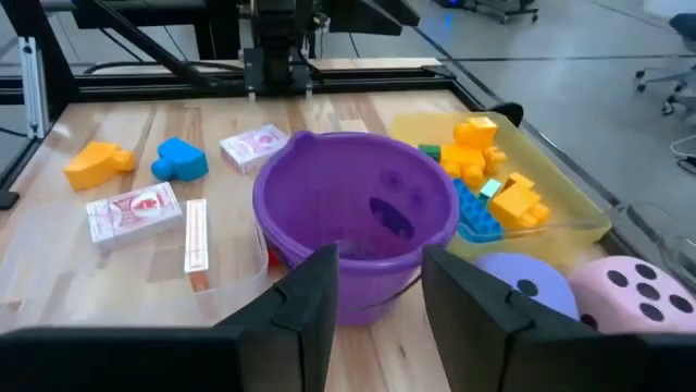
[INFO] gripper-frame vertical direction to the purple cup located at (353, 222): down
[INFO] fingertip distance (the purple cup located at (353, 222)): 288 mm
